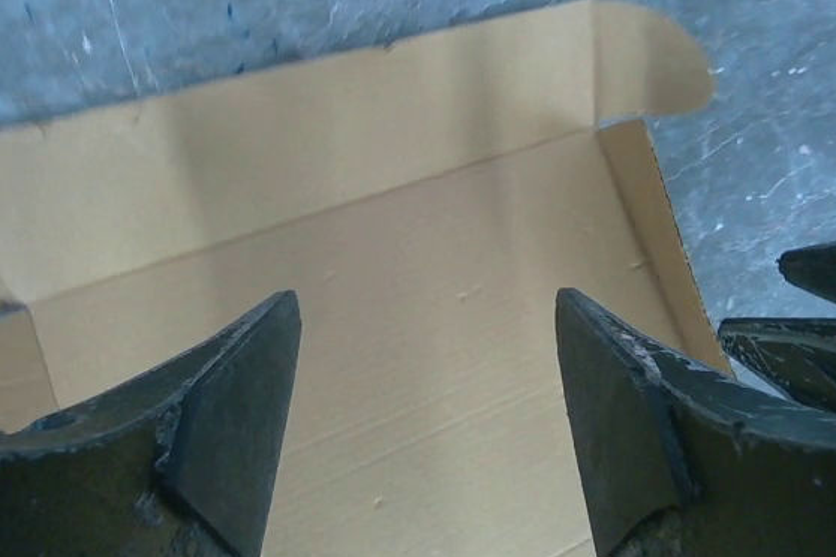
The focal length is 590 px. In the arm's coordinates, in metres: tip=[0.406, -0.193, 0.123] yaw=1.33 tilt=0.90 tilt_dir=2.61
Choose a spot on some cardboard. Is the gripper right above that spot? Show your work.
Cardboard: pixel (427, 183)
Going straight down, the gripper lands at: (340, 265)
Error right in the picture ≈ 0.040 m
Error up in the picture ≈ 0.035 m
Picture right, in the arm's axes = (cos(yaw), sin(yaw)) = (cos(1.33), sin(1.33)) = (0.238, 0.971)
Picture up, in the arm's axes = (-sin(yaw), cos(yaw)) = (-0.971, 0.238)
Move = error right · picture right + error up · picture up = 0.040 · (0.238, 0.971) + 0.035 · (-0.971, 0.238) = (-0.024, 0.047) m
Target = tip + move = (0.406, -0.193) + (-0.024, 0.047) = (0.382, -0.146) m
Length of the move = √((-0.024)² + 0.047²) = 0.053 m
Lined up (within 0.02 m)? 0.053 ≥ 0.02, so no
